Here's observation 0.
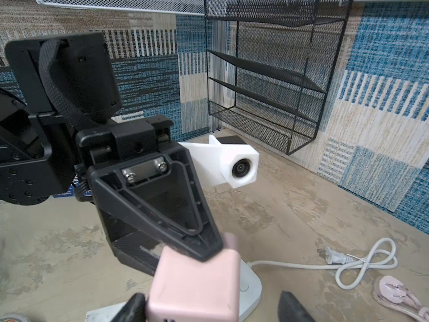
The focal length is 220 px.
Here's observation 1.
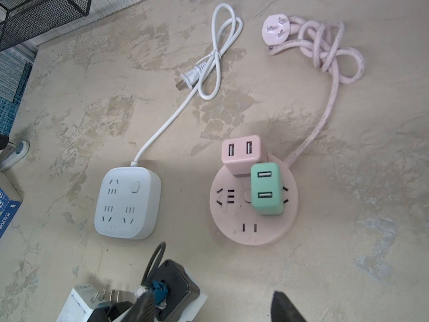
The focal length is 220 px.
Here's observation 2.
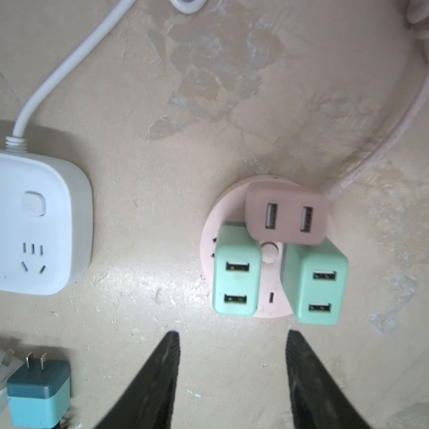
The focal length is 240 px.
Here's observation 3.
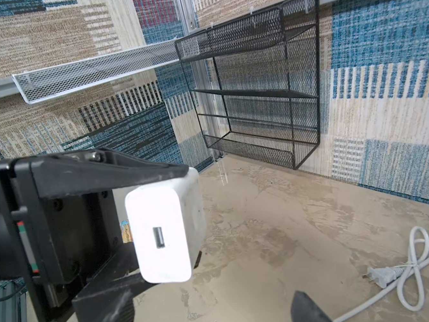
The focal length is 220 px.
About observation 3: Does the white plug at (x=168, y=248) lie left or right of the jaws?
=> Going by the photo, left.
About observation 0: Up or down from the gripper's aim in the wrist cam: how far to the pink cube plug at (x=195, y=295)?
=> I'd say 0.6 centimetres up.
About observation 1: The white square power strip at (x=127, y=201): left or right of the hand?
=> Left, no doubt.
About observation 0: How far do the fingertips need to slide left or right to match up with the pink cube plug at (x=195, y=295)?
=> Best guess: 0.7 centimetres left.
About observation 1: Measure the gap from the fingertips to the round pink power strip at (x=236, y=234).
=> That's about 14.8 centimetres.
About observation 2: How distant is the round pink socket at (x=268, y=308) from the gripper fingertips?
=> My estimate: 9.6 centimetres.
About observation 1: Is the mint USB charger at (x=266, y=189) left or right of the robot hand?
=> Right!
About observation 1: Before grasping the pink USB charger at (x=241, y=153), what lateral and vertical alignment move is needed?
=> 3.0 centimetres right and 1.7 centimetres up should do it.
